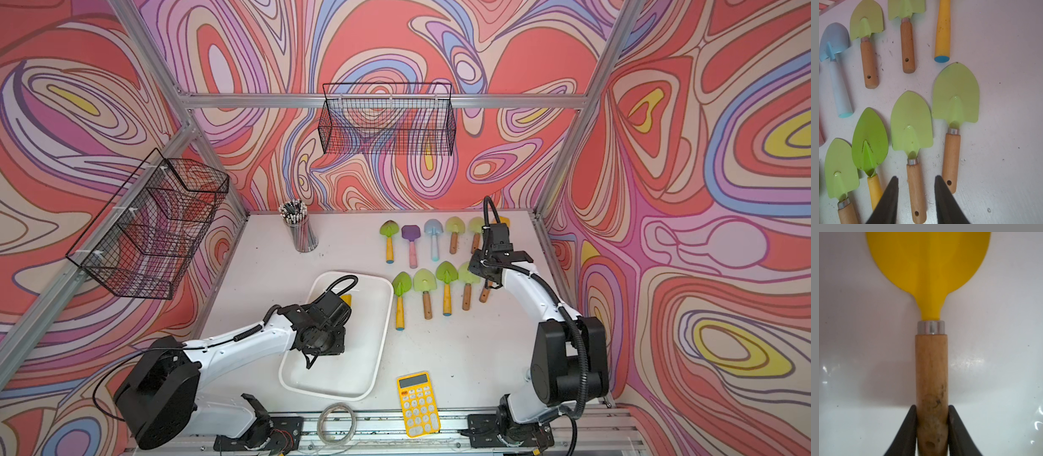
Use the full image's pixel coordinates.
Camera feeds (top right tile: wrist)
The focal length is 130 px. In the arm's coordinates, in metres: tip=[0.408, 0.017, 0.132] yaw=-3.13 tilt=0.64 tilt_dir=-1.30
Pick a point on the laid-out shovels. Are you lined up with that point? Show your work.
Laid-out shovels: pixel (911, 124)
Going straight down, the gripper lands at: (929, 155)
Error right in the image ≈ -0.030 m
Error up in the image ≈ 0.049 m
Image right, in the arm's axes = (cos(yaw), sin(yaw)) = (cos(-3.13), sin(-3.13)) = (-1.000, -0.012)
Image up, in the arm's axes = (-sin(yaw), cos(yaw)) = (0.012, -1.000)
Move = error right * image right + error up * image up = -0.030 * (-1.000, -0.012) + 0.049 * (0.012, -1.000) = (0.031, -0.049) m
Target = tip + move = (0.408, 0.017) + (0.031, -0.049) = (0.439, -0.032) m
Length of the move = sqrt(0.031^2 + (-0.049)^2) = 0.058 m
Lined up (within 0.02 m)? 0.058 >= 0.02, so no
